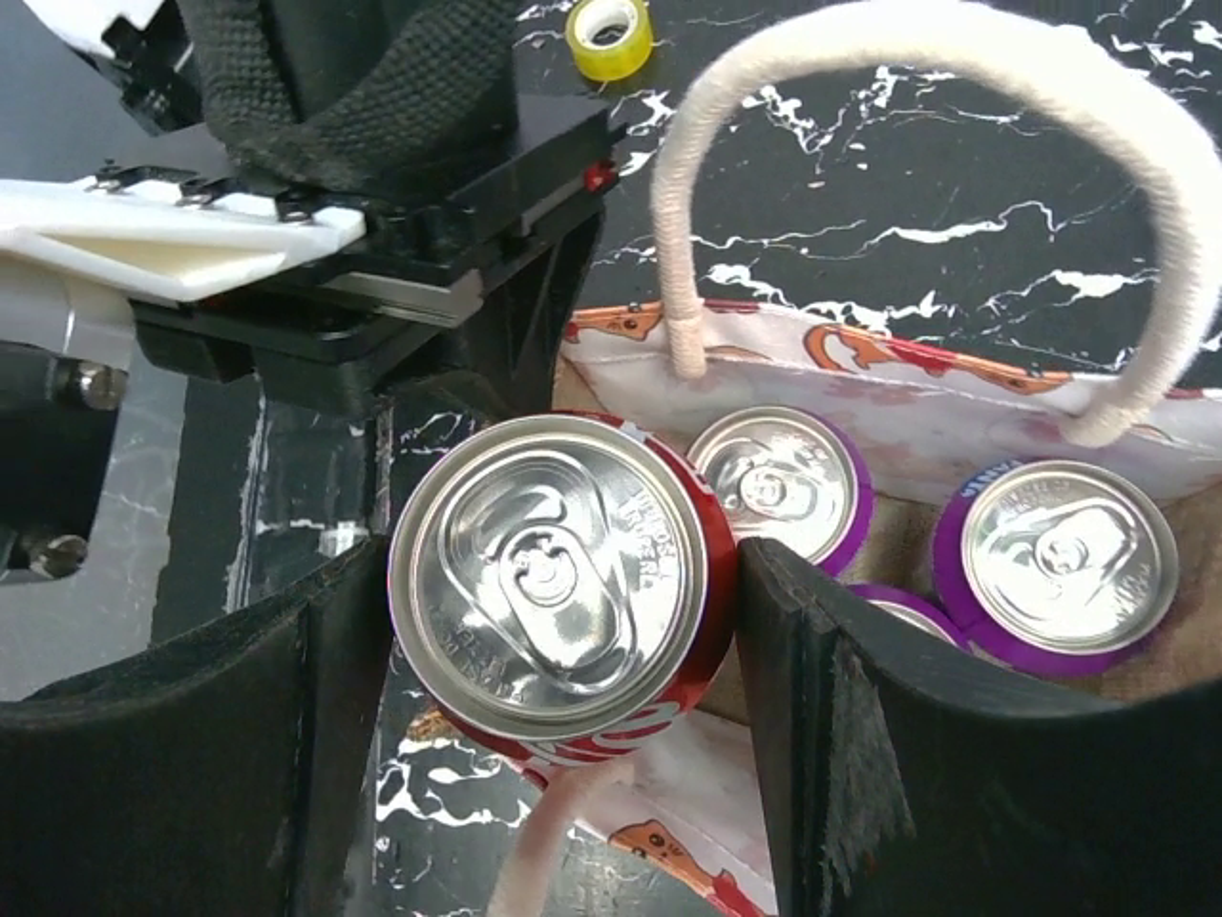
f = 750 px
**I'm about to grab the red cola can at <562, 577>. How wide is it? A rough figure will do.**
6 cm

**Judging from the image, how far is the purple soda can at <787, 476> from the canvas bag at <930, 415>? A rough figure will do.**
It's about 5 cm.

**what depth is the canvas bag at
A rough figure will do.**
Depth: 22 cm.

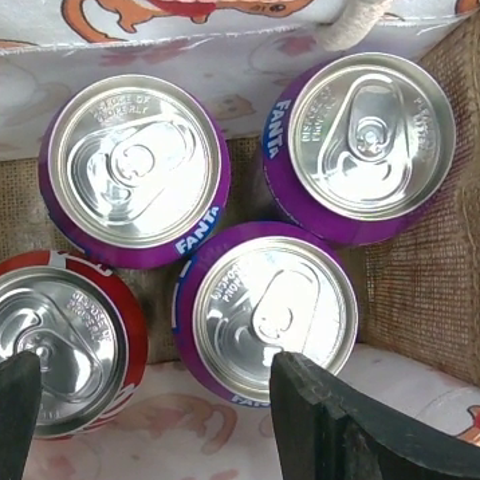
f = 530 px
**I'm about to grab the purple soda can at <134, 168>. How wide is it? A rough figure will do.**
6 cm

**what depth is the purple soda can at <134, 168> at
A rough figure will do.**
Depth: 16 cm.

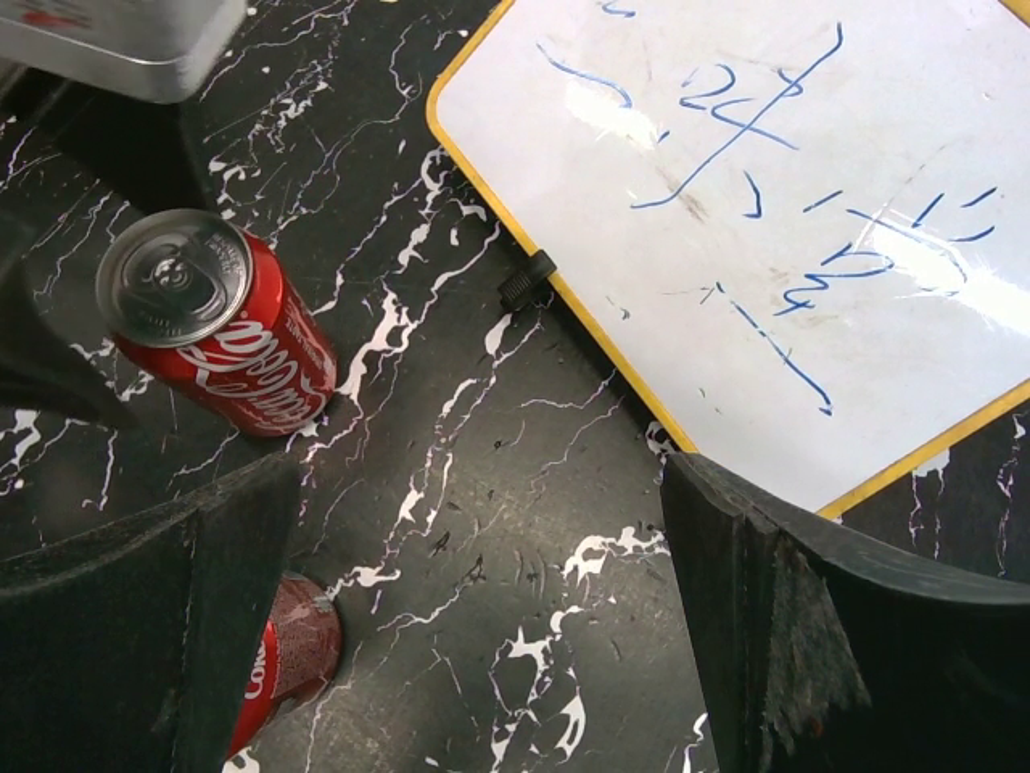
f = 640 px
**what depth is the red cola can at <201, 306> at
A rough figure will do.**
Depth: 22 cm.

